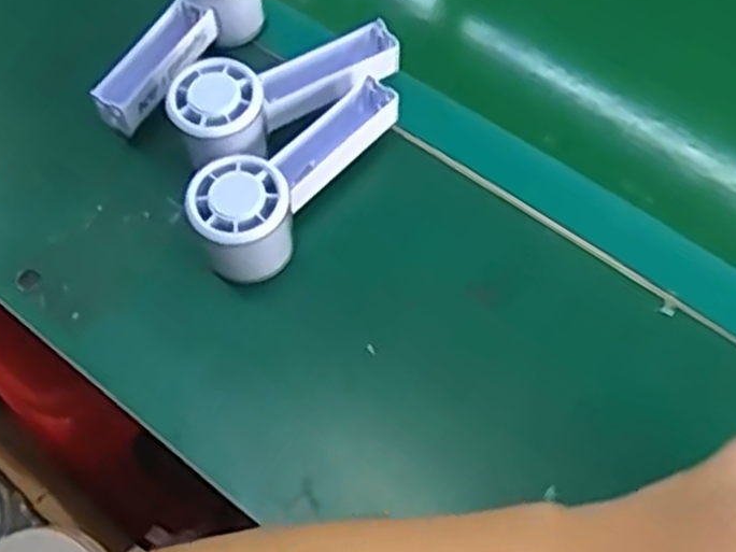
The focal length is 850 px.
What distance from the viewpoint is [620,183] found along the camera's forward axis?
0.560m

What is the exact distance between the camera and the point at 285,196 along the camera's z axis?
0.485 m

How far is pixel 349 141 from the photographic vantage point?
53.0cm

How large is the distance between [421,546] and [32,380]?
1.887 ft

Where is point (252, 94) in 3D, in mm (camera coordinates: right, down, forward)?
(-72, -113, 521)

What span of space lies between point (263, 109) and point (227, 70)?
0.032 meters

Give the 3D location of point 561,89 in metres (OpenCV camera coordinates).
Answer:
(0.130, -0.127, 0.579)

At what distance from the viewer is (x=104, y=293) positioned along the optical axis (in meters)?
0.524

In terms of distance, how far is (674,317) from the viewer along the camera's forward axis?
0.503 m

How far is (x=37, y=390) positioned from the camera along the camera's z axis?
2.775ft

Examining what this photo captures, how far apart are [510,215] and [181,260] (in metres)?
0.211

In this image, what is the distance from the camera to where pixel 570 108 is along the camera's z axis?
0.575m

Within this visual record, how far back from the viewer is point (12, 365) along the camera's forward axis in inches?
32.68

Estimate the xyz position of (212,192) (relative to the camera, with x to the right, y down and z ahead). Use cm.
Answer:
(-8.9, -4.8, 48.2)

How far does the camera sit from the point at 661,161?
0.556 metres
